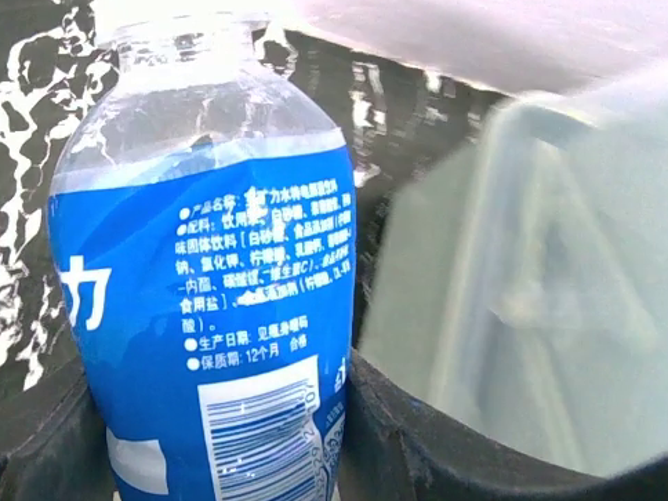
The estimated depth of the spot at pixel [151, 61] from the camera is 3.9 inches.
Checking the spot at pixel [159, 465] against the spot at pixel [428, 322], the farther from the camera turns out to be the spot at pixel [428, 322].
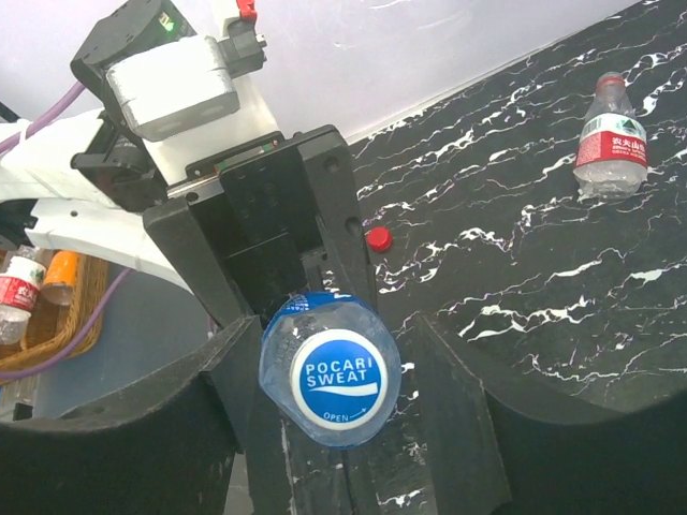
The estimated depth of the spot at pixel [473, 69] from the camera is 29.1 inches.
Checking the spot at pixel [145, 473] against the spot at pixel [233, 148], the farther from the camera turns out to be the spot at pixel [233, 148].
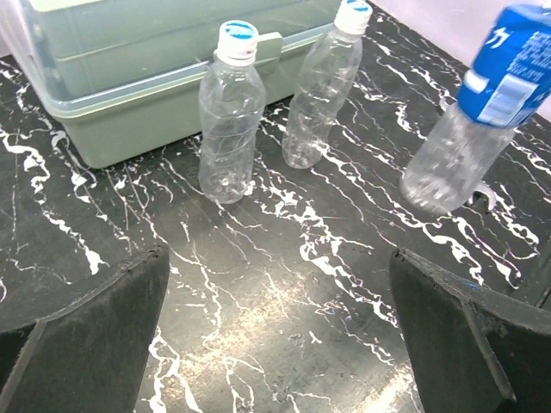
The estimated depth of the spot at pixel [205, 281] from the camera is 15.7 inches.
